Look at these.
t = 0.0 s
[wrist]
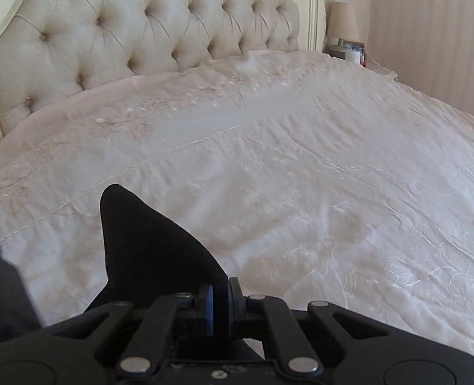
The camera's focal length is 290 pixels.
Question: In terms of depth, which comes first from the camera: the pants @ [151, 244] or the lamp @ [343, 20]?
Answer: pants

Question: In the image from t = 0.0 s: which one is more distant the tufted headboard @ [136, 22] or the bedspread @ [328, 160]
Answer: tufted headboard

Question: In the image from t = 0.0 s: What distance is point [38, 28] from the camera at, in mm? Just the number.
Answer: 513

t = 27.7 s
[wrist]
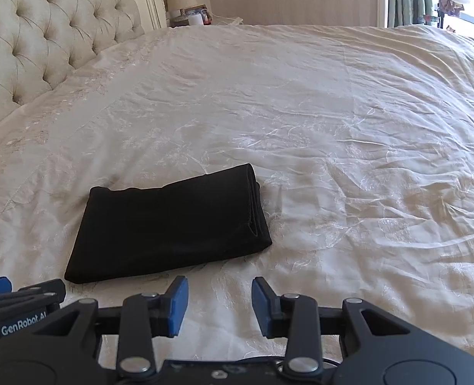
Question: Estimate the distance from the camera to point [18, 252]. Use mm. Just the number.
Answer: 426

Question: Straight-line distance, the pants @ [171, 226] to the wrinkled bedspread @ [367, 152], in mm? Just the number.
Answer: 386

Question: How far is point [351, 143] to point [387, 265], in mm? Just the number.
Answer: 277

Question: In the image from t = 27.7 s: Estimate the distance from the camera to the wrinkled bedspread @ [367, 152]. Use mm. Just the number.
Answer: 515

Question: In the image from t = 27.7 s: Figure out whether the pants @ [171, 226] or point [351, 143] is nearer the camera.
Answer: pants @ [171, 226]

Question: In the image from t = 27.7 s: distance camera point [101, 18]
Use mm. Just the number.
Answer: 1084

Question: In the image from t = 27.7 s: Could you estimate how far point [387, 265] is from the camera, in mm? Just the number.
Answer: 347

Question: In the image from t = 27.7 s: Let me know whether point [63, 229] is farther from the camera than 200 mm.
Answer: Yes.

